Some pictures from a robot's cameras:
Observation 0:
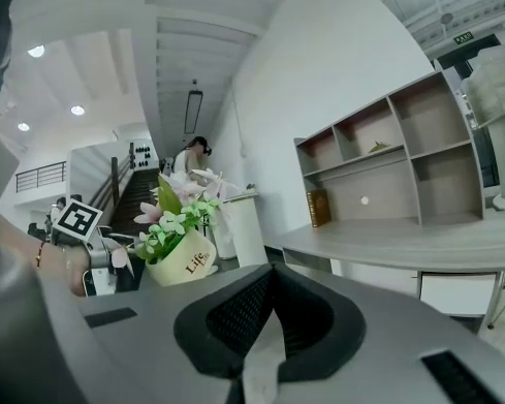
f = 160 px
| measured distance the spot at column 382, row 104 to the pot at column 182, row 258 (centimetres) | 90.0 |
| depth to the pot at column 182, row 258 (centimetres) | 24.6 |
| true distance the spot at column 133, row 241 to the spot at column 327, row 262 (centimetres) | 105.3 |
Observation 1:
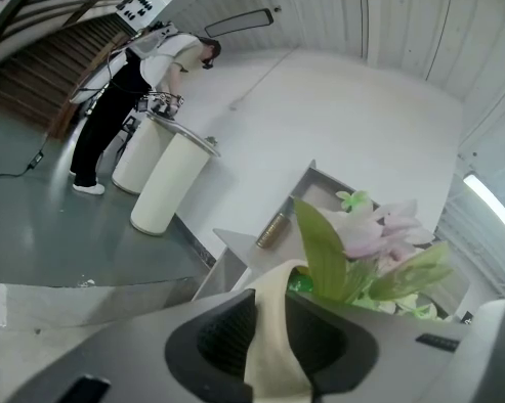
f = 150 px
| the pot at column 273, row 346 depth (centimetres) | 7.5 |
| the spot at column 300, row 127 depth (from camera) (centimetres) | 114.2 |
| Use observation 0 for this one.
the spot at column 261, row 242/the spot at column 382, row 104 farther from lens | spot at column 261, row 242 |
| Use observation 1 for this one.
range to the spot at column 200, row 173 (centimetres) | 143.9 |
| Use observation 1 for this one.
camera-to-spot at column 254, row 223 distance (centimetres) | 106.9 |
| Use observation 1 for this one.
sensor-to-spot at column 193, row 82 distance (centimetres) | 222.9 |
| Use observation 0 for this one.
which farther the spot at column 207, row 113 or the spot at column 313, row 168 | spot at column 207, row 113 |
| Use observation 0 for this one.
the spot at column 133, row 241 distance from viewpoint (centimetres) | 24.3 |
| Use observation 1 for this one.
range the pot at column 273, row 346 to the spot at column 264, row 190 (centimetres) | 105.0 |
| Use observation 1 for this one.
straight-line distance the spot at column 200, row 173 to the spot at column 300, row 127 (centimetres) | 96.8 |
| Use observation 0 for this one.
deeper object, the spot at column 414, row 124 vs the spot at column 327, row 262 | spot at column 327, row 262 |
